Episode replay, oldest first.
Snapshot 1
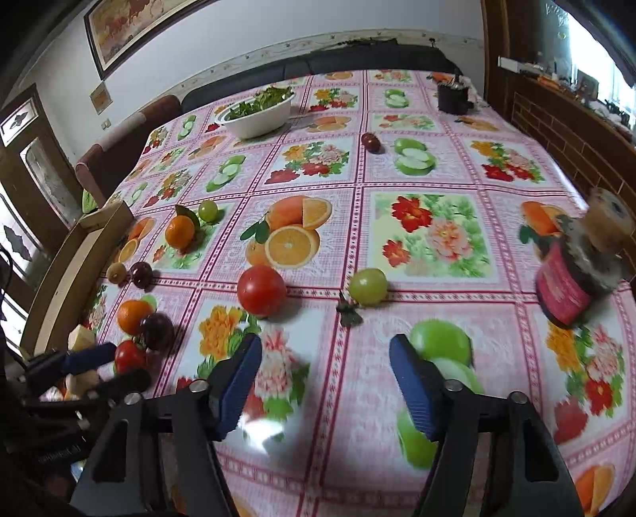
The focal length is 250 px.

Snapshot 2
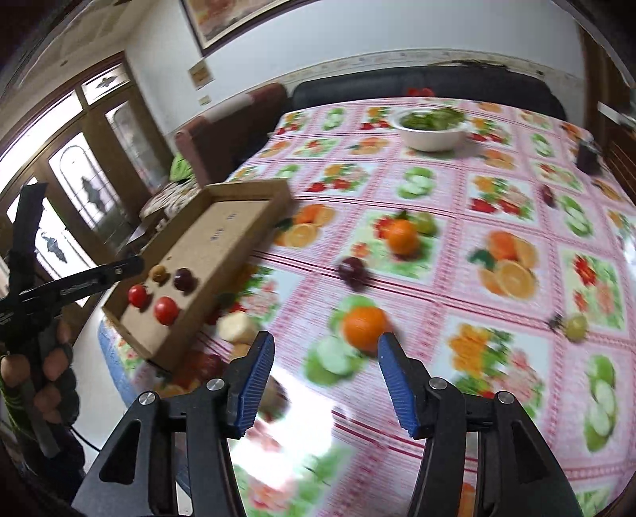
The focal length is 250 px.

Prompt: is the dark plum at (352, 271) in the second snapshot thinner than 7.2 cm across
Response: Yes

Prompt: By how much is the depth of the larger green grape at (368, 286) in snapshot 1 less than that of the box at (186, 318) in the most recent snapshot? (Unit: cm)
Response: 6.9 cm

